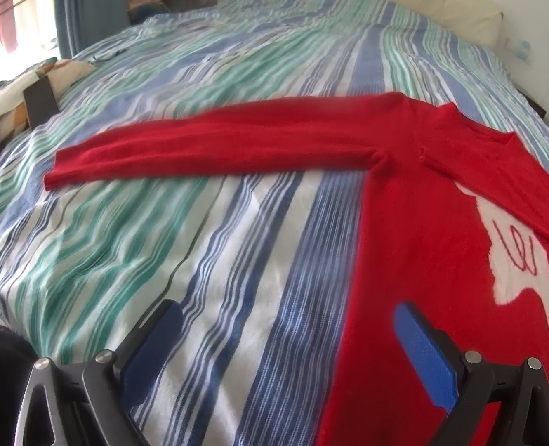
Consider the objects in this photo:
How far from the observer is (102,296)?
4.90 inches

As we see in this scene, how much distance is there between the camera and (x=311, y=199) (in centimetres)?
18.4

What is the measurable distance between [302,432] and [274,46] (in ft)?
1.887

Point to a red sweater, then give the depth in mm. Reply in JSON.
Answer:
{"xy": [434, 245], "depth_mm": 157}

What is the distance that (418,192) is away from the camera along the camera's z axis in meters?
0.190

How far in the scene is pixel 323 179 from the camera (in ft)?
0.647

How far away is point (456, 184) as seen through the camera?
202mm

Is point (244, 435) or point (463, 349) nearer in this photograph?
point (244, 435)

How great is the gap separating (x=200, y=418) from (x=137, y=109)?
1.054 feet

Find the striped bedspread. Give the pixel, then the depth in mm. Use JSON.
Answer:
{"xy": [166, 225], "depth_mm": 165}

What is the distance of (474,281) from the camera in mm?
138

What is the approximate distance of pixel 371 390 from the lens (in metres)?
0.100

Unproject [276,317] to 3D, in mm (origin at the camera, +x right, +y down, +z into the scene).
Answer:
(1, 50, 129)

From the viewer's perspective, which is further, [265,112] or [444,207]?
[265,112]

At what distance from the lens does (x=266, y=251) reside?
155 mm

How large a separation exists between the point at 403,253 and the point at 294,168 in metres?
0.106

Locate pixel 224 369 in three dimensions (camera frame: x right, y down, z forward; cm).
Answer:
(-2.5, 7.2, 10.9)

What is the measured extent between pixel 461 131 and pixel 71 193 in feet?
1.502

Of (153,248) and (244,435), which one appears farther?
(153,248)
